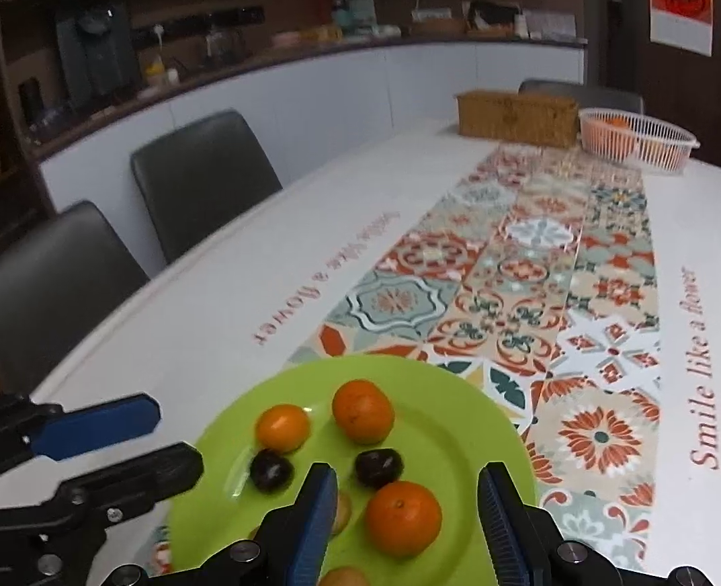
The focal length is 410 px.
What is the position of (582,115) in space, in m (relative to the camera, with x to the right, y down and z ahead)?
(0.440, -0.389, 0.719)

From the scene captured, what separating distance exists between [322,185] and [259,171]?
0.496 meters

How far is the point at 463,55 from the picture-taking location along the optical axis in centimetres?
156.1

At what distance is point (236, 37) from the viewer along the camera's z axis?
53.82 inches

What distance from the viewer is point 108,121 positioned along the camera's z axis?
2.681 ft

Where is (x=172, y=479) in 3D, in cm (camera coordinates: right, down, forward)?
(-6.2, 5.7, 11.4)

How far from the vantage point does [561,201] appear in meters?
0.525

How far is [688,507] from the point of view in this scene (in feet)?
0.546

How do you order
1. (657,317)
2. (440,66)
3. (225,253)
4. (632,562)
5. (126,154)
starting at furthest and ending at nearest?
(440,66) > (126,154) > (225,253) > (657,317) > (632,562)

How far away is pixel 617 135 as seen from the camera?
0.635m

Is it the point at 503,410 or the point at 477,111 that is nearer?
the point at 503,410

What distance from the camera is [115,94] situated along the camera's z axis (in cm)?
107.4

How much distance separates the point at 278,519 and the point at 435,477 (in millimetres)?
160

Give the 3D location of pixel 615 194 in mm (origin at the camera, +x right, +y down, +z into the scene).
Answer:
(383, -168, 541)

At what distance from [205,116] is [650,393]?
1.190 meters

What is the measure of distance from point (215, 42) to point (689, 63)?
2103 mm

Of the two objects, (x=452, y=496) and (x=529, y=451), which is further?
(x=529, y=451)

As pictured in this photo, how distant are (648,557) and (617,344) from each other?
0.181 m

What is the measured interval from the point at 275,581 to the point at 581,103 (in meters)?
1.163

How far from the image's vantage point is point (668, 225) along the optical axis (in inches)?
17.69

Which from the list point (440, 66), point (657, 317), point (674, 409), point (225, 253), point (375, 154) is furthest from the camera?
point (440, 66)

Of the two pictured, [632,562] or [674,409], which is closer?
[632,562]

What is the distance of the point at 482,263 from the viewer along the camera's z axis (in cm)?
41.6
